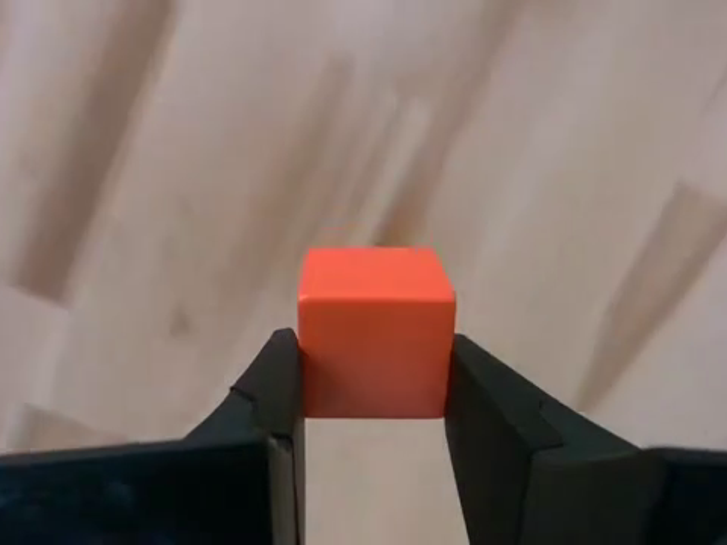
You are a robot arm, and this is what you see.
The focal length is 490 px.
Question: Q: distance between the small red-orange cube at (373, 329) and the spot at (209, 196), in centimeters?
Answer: 9.5 cm.

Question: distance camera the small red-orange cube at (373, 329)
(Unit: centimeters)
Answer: 9.0 cm.

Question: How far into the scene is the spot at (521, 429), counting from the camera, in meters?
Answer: 0.069 m.

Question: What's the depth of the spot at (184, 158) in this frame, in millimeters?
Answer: 157 mm.

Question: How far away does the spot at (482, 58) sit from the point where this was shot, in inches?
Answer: 6.4 in.

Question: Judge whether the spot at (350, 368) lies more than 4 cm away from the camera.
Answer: Yes.

